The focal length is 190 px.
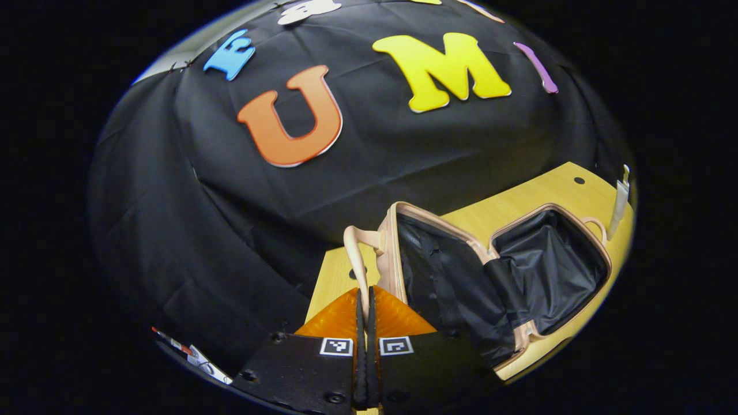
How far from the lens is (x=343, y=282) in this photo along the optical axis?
425mm

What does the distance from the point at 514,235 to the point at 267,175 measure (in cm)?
64.2

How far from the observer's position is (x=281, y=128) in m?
0.401

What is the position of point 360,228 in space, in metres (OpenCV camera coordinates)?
(-0.023, 0.064, 0.538)

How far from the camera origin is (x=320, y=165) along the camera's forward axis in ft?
1.462

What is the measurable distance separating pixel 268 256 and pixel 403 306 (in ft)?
2.018

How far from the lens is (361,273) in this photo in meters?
0.128

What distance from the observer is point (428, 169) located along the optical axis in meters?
0.437

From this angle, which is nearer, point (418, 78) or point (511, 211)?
point (418, 78)

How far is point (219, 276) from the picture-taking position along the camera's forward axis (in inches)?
15.85

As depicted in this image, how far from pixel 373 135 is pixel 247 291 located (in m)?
0.676

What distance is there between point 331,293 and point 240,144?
54.1 cm

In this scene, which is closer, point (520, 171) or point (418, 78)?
point (418, 78)

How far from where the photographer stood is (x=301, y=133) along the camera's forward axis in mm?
408

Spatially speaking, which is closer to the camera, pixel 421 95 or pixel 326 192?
pixel 421 95

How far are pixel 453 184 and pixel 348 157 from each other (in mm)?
290

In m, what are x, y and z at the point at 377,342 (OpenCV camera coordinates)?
(0.005, 0.074, 0.067)

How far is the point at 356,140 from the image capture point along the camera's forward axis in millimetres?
413

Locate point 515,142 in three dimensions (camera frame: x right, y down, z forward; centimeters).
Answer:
(42.8, -22.3, 36.6)

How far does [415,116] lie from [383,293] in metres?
0.422

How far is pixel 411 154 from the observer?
1.383ft
